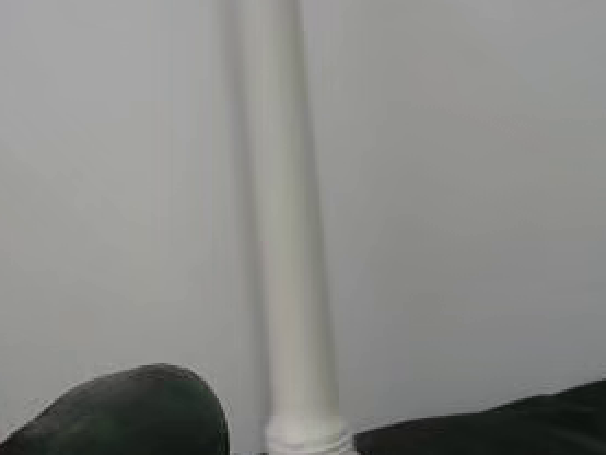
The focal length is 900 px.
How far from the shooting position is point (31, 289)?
44.5 centimetres

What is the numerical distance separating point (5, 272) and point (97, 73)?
0.102m

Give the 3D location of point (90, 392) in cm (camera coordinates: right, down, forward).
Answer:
(-2.0, 1.6, 8.7)

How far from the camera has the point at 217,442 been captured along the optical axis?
0.095m

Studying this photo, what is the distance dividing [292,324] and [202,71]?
0.424 ft

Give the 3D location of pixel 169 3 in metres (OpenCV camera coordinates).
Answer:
(-0.060, -0.103, 0.447)

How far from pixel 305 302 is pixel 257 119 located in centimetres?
8.9

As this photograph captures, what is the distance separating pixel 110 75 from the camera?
1.459 ft

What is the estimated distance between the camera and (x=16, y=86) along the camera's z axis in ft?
1.430

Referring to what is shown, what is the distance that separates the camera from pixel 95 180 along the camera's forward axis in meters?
0.447

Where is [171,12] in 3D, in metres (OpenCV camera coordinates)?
(-0.059, -0.099, 0.448)

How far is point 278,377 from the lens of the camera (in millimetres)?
438

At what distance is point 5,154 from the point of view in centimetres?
43.7

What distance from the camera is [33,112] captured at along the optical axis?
0.438 meters

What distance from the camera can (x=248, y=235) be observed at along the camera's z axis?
468 mm
